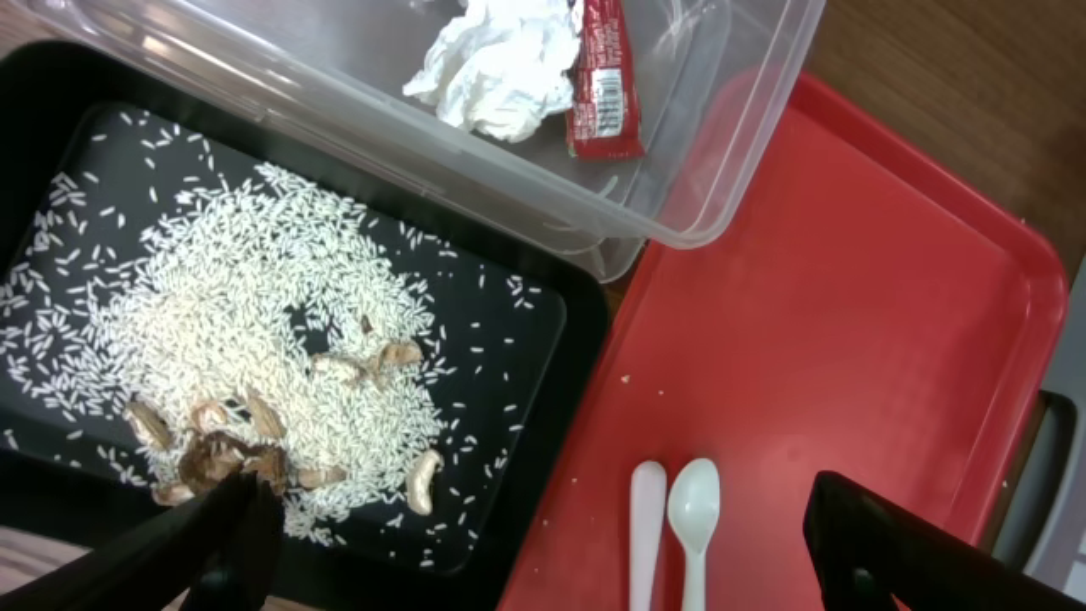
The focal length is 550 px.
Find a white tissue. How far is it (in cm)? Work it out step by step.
Pixel: (492, 78)
Edges: (419, 71), (565, 71)
Apparent size = 565 - 419 = 146 px
True size ≈ 6.8 cm
Depth = focal length × true size / apparent size = 550 × 6.8 / 146 = 25.6 cm
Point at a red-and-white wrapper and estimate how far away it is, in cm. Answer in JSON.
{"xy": [604, 112], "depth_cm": 28.0}
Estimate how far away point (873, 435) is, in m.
0.36
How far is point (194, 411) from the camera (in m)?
0.26
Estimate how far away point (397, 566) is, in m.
0.29
